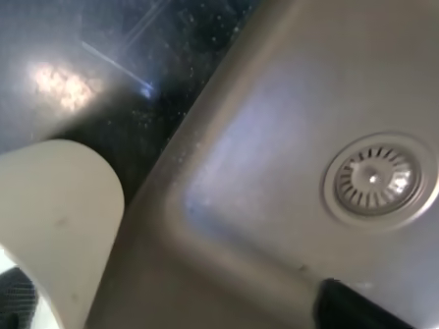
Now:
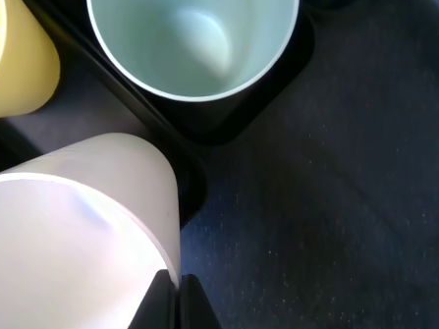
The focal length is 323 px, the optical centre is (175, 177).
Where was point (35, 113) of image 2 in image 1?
out of view
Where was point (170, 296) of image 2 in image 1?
on the gripper
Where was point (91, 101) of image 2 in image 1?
out of view
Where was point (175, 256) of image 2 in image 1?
moved
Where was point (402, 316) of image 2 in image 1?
out of view
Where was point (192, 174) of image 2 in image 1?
out of view
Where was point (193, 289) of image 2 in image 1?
on the gripper
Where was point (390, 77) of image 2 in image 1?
out of view
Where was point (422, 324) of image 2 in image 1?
out of view
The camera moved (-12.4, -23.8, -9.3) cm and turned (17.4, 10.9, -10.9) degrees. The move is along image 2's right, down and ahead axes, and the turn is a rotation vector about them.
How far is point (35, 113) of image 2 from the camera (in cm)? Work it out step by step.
Match in image 1: out of view, so can't triangulate
Estimated depth ≈ 19.2 cm
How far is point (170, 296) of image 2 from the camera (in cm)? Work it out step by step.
Match in image 1: it moves with the camera, so can't triangulate
Estimated depth ≈ 8.2 cm
